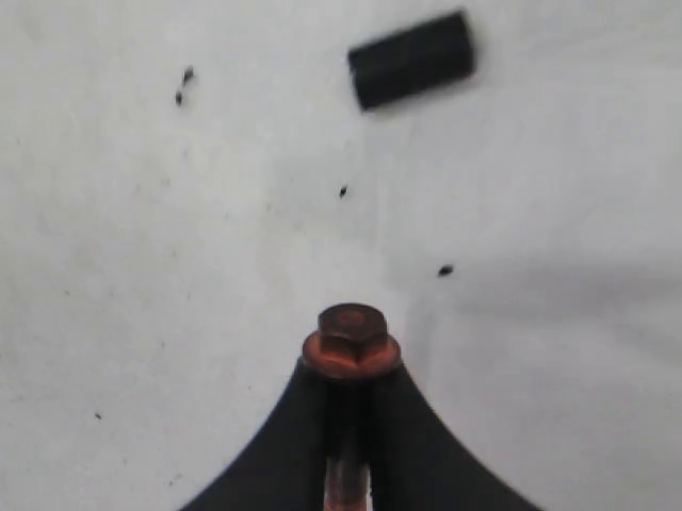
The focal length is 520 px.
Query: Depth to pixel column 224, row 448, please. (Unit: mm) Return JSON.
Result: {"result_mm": 175}
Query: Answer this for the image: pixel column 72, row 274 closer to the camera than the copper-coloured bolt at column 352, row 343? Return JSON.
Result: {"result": false}
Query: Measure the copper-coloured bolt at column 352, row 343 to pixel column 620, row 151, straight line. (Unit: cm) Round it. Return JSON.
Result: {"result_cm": 10}
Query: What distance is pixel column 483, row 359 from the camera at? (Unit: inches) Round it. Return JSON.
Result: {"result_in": 6}
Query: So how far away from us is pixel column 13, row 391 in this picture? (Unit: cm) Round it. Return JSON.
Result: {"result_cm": 18}
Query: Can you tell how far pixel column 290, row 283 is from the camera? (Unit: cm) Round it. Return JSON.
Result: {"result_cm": 16}
